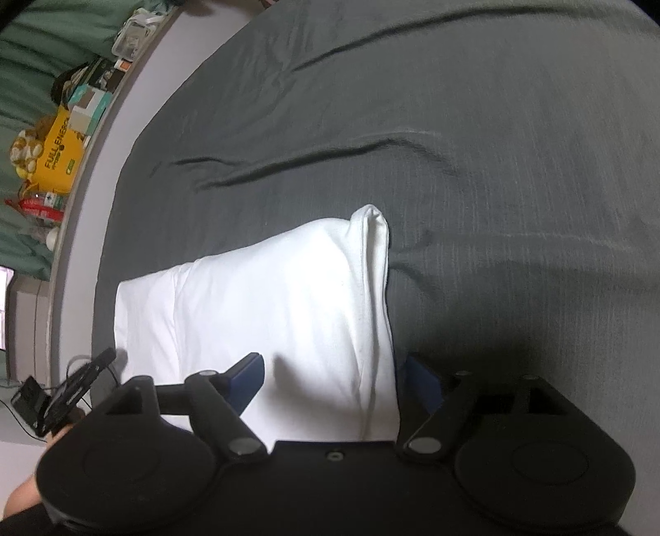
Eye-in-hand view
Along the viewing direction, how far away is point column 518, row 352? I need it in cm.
10.2 cm
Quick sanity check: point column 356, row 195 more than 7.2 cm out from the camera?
yes
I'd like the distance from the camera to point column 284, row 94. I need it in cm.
22.4 cm
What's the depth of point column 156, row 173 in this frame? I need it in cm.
42.9 cm
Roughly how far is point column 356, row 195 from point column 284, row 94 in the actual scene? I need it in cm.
14.3 cm
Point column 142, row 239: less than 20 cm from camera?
no
